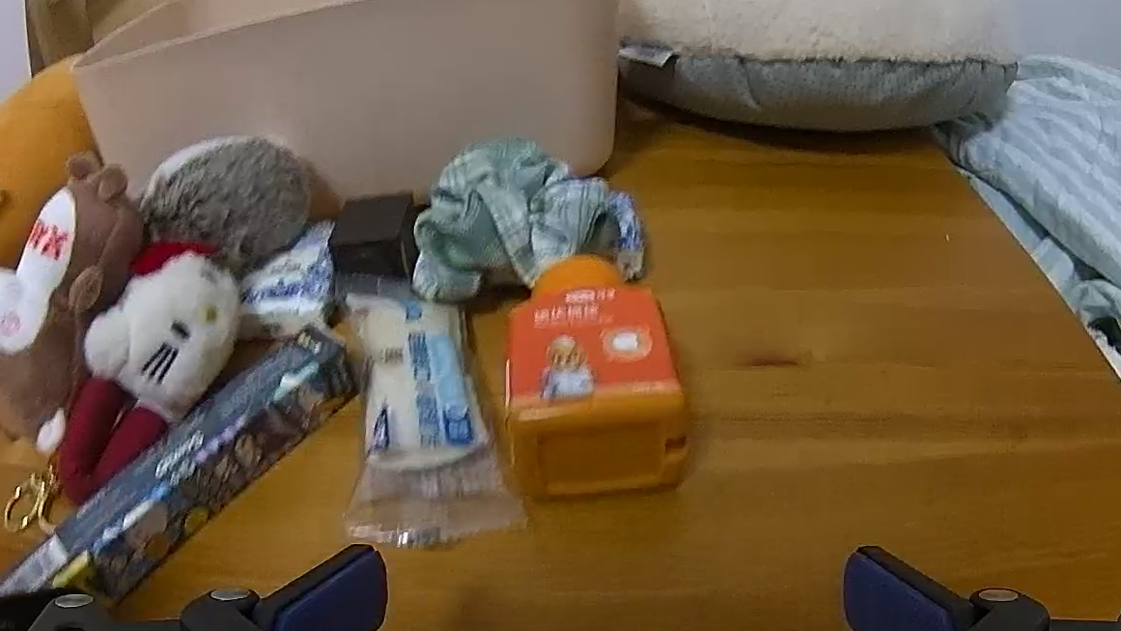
How wide is the orange cotton-ball bottle, for grasping purposes? No need to be exact.
48 mm
Tell me the distance from the camera to the box at (287, 394). No need to be exact.
225 mm
which one closer to camera, the orange cotton-ball bottle or the cushion at (871, 28)?
The orange cotton-ball bottle
